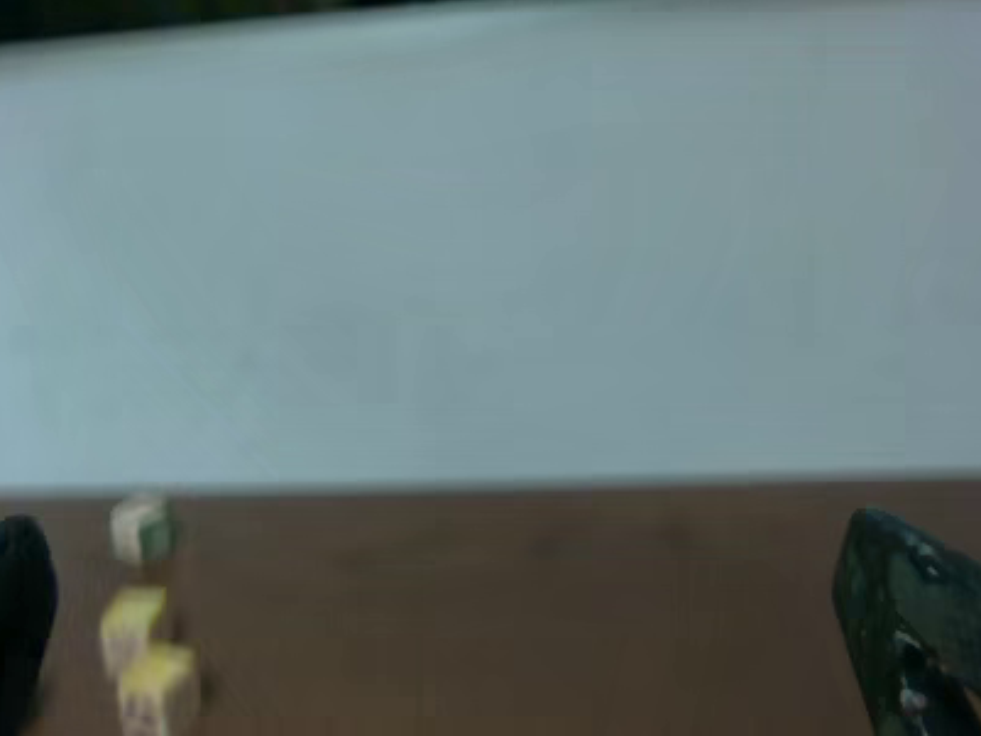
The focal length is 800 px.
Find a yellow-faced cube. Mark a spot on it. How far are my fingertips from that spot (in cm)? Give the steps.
Where the fingertips would meet: pixel (426, 583), depth ~ 9.5 cm
Yellow-faced cube: pixel (160, 685), depth ~ 40.8 cm
Ahead = object depth - fingertip depth = 40.8 - 9.5 = 31.3 cm
Right of the fingertips ~ -13.8 cm
Down from the fingertips ~ 16.9 cm
Straight-line distance = sqrt(ahead**2 + right**2 + down**2) = sqrt(31.3**2 + (-13.8)**2 + 16.9**2) = 38.2 cm
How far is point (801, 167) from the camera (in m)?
0.558
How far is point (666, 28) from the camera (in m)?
0.542
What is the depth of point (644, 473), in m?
0.624
